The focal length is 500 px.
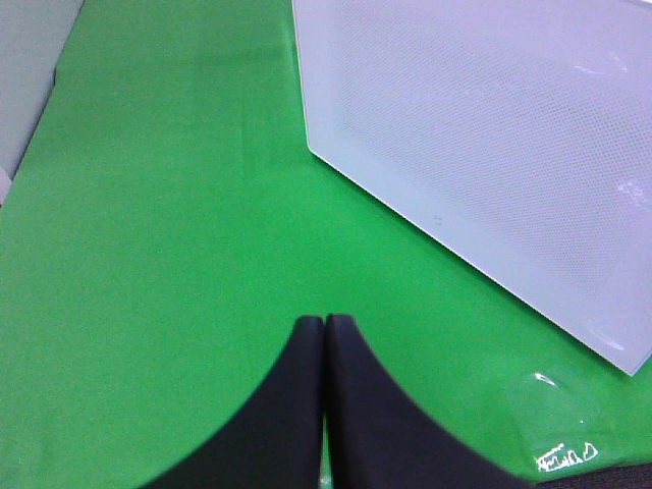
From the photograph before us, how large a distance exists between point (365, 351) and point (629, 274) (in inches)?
11.32

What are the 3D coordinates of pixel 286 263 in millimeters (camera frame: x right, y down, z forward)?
(-36, 39, 477)

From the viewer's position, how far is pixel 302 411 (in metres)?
0.078

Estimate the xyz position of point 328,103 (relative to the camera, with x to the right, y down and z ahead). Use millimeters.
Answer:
(4, -116, 490)

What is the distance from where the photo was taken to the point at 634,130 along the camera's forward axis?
26.3cm

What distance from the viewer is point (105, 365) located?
420mm

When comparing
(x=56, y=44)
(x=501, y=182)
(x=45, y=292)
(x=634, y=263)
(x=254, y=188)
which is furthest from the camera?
(x=56, y=44)

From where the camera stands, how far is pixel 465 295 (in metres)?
0.439

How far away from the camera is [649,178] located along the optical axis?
0.271 m

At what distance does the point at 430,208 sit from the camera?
0.452 metres

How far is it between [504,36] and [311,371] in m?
0.266

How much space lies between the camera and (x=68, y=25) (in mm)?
836

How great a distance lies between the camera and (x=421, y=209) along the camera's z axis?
0.464 metres

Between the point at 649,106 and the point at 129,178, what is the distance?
0.501m

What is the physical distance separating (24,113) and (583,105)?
0.646 m

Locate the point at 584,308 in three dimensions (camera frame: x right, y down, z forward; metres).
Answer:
(0.189, 0.062, 0.369)

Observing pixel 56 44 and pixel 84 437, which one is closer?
pixel 84 437

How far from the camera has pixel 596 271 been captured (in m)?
0.338

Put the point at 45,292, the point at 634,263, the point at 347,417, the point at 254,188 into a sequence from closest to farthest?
the point at 347,417 < the point at 634,263 < the point at 45,292 < the point at 254,188

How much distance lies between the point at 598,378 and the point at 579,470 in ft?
0.239

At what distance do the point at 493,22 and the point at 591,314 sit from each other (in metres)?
0.217

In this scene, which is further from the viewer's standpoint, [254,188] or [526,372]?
[254,188]
